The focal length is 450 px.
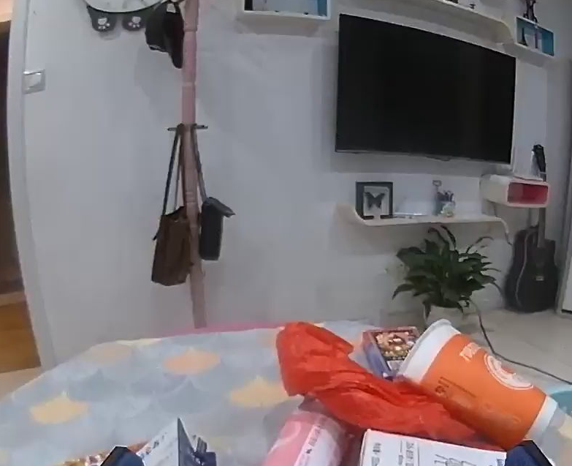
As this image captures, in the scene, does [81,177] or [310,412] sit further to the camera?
[81,177]

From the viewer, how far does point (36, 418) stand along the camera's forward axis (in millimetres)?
344

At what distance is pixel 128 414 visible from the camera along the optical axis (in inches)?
14.06

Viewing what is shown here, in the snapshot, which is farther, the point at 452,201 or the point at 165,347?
the point at 452,201

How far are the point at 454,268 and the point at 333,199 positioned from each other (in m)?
0.654

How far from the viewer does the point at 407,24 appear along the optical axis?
1.971m

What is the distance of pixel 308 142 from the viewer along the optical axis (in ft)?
6.355

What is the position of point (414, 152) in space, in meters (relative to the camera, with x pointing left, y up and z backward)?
(-0.595, 0.396, -2.056)

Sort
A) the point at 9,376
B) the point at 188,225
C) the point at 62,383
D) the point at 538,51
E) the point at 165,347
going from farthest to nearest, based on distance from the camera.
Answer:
1. the point at 538,51
2. the point at 9,376
3. the point at 188,225
4. the point at 165,347
5. the point at 62,383

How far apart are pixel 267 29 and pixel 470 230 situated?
147.9cm

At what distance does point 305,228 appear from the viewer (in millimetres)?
2007

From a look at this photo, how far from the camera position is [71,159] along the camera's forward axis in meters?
1.623

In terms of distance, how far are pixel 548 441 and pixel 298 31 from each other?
186.3 centimetres

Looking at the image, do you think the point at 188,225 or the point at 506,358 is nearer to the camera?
the point at 188,225

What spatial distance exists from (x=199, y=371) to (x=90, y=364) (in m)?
0.127

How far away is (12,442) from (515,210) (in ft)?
8.711

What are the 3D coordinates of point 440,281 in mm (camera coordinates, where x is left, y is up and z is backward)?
(-727, -214, -2033)

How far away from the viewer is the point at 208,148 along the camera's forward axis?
5.898ft

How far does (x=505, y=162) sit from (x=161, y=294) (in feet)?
6.193

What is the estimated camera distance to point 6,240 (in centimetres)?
298.6

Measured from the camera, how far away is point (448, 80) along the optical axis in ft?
6.677

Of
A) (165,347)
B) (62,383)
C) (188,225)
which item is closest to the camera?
(62,383)

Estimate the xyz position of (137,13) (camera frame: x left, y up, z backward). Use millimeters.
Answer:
(595, 900, -1586)
